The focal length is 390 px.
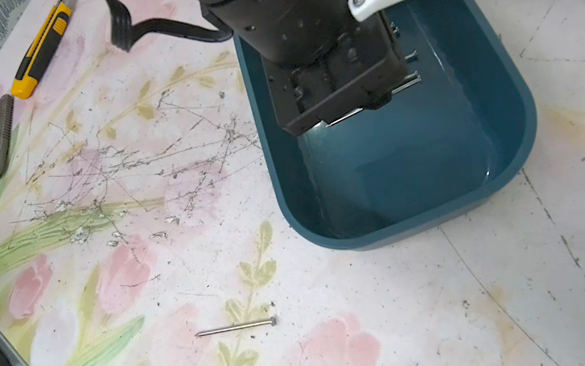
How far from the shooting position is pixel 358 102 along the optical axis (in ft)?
0.660

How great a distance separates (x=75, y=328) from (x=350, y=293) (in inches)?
10.87

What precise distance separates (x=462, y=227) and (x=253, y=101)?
0.581ft

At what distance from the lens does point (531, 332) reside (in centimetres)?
24.8

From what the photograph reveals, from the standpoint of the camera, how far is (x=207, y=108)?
40.9cm

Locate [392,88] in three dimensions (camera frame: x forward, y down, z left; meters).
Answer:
(0.203, -0.044, -0.051)

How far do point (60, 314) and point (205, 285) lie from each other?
0.563ft

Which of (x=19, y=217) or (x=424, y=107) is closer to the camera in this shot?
(x=424, y=107)

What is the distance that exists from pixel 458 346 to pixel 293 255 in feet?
0.440

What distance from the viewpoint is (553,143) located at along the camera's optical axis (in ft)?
0.920

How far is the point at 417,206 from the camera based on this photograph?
0.975 feet

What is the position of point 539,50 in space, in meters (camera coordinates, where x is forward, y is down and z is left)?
(0.306, -0.093, -0.187)

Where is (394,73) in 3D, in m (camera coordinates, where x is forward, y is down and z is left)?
(0.195, -0.049, -0.050)

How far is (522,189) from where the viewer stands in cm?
27.8

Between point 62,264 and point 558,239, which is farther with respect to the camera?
point 62,264

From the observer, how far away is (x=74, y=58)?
52.4cm

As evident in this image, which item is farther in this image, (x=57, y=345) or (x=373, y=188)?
(x=57, y=345)

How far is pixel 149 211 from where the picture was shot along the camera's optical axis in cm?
39.3

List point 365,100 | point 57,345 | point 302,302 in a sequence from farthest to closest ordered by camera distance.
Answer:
point 57,345, point 302,302, point 365,100

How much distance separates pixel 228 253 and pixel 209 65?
0.197m

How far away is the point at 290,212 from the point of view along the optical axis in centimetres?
26.5

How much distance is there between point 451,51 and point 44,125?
480 mm

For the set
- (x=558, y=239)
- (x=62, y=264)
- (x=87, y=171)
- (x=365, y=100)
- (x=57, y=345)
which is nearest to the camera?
(x=365, y=100)
